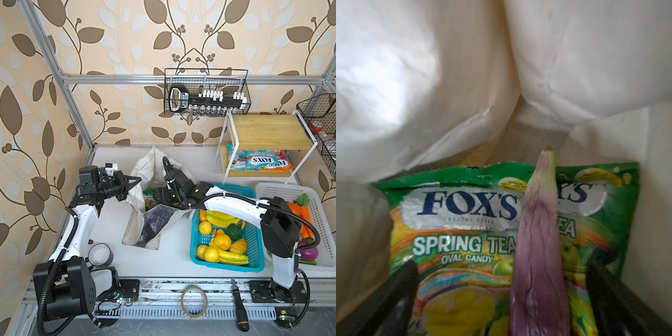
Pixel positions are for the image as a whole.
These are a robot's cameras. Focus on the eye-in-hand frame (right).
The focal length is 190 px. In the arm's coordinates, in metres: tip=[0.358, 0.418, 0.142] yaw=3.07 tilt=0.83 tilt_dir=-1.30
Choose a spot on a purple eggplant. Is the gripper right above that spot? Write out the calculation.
Purple eggplant: at (537, 247)
Going straight down, the gripper lands at: (516, 261)
Error right in the image: about 0.013 m
Error up in the image: about 0.009 m
Image right, in the arm's axes = (cos(yaw), sin(yaw)) = (cos(3.07), sin(3.07)) = (-0.997, 0.072)
Image up, in the arm's axes = (-sin(yaw), cos(yaw)) = (-0.072, -0.997)
Move = error right * image right + error up * image up = 0.013 * (-0.997, 0.072) + 0.009 * (-0.072, -0.997) = (-0.014, -0.008) m
Target = tip + move = (0.358, 0.418) + (-0.014, -0.008) = (0.344, 0.410) m
Distance to move = sqrt((-0.014)^2 + (-0.008)^2) = 0.016 m
Lined up (within 0.02 m)? 0.016 < 0.02, so yes
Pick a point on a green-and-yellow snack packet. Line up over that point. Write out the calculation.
Green-and-yellow snack packet: at (460, 233)
Going straight down, the gripper lands at: (516, 261)
Error right in the image: about -0.037 m
Error up in the image: about 0.016 m
Image right, in the arm's axes = (cos(yaw), sin(yaw)) = (cos(3.07), sin(3.07)) = (-0.997, 0.072)
Image up, in the arm's axes = (-sin(yaw), cos(yaw)) = (-0.072, -0.997)
Move = error right * image right + error up * image up = -0.037 * (-0.997, 0.072) + 0.016 * (-0.072, -0.997) = (0.036, -0.019) m
Target = tip + move = (0.358, 0.418) + (0.036, -0.019) = (0.394, 0.399) m
Distance to move = sqrt(0.036^2 + (-0.019)^2) = 0.041 m
Lined up before moving (within 0.02 m)? 0.041 >= 0.02, so no
